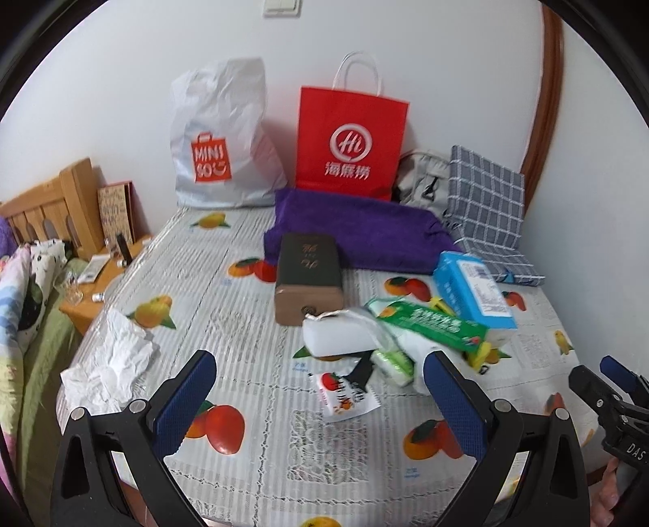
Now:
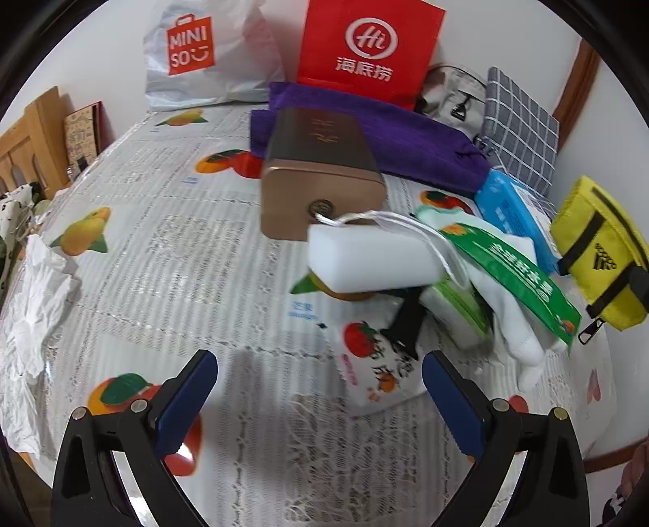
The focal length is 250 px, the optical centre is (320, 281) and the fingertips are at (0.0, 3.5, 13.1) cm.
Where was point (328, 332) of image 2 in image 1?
[313, 378]
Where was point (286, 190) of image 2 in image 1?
[288, 301]
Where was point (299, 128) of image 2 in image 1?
[294, 257]
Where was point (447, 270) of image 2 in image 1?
[377, 343]
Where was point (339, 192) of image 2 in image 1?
[318, 301]
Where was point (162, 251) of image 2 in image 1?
[216, 332]
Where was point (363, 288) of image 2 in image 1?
[330, 354]
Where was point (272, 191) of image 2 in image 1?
[280, 302]
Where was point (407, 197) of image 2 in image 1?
[373, 286]
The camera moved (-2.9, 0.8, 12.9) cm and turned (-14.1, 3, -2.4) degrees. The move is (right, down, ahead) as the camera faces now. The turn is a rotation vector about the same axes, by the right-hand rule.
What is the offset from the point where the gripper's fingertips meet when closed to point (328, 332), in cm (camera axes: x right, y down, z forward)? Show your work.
In image 1: (313, 378)
Lens distortion: small
Without the rotation = (313, 378) rotated by (14.1, -3, 2.4) degrees = (298, 312)
Shift in x = 298 − 328 = -30 px
Pixels from centre = 298 − 320 = -22 px
Depth = (focal length × move right − pixels from centre × move ahead) ÷ shift = (250 × (-2.9) − (-22) × 12.9) ÷ (-30) = (-725 − (-283.8)) ÷ (-30) = -441.2 ÷ (-30) = 14.7 cm
Right of the camera = (x − centre x) × depth ÷ focal length = (328 − 320) × 14.7 ÷ 250 = 0.5 cm
Down from the camera = (y − centre y) × depth ÷ focal length = (332 − 281) × 14.7 ÷ 250 = 3.0 cm
From the fingertips = (right, down, depth) − fingertips = (0.5, 3.0, 14.7) − (0.0, 3.5, 13.1) = (0.5, -0.5, 1.6) cm
Would closing now pinch that exact spot? no
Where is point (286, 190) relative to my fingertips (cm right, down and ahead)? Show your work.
In image 1: (288, 301)
Lens distortion: too large to triangulate
Depth ≈ 14.5 cm
Right of the camera ≈ -2.1 cm
Down from the camera ≈ -5.6 cm
From the fingertips = (right, down, depth) − fingertips = (-2.1, -5.6, 14.5) − (0.0, 3.5, 13.1) = (-2.1, -9.1, 1.4) cm
Would closing now pinch that exact spot? no
